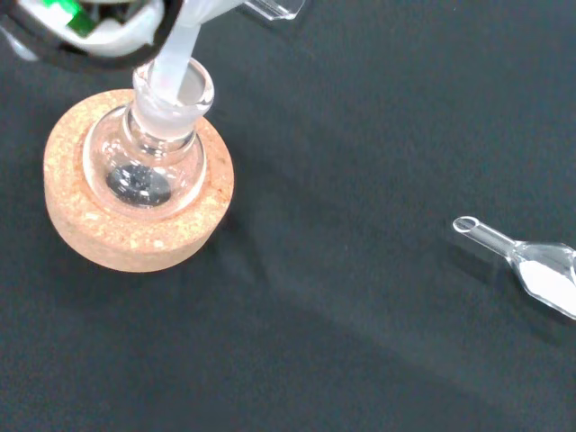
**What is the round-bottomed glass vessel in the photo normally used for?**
It is used for holding, mixing or heating chemicals in a laboratory.

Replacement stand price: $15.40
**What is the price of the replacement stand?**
$15.40

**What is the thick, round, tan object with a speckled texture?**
A cork ring stand

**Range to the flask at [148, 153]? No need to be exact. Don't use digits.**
twenty-one centimetres

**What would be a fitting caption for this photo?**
Lab glassware on a dark surface

